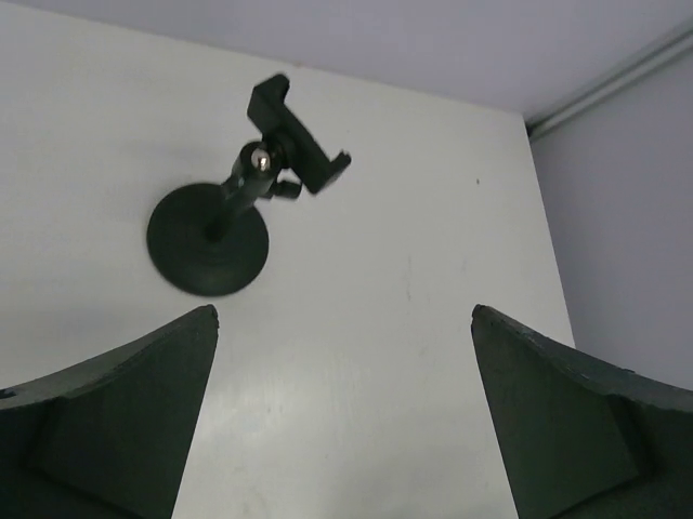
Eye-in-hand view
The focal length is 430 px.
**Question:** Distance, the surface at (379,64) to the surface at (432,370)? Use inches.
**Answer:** Straight line: 15.0in.

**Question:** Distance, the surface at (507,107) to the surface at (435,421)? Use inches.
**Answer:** Straight line: 19.5in.

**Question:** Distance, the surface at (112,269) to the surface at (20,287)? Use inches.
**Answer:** Straight line: 2.6in.

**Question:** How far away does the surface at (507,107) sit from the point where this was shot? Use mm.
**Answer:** Its depth is about 675mm.

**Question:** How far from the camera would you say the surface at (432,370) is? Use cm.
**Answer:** Looks like 49.7cm.

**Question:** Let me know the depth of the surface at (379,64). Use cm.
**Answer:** Its depth is about 53.0cm.

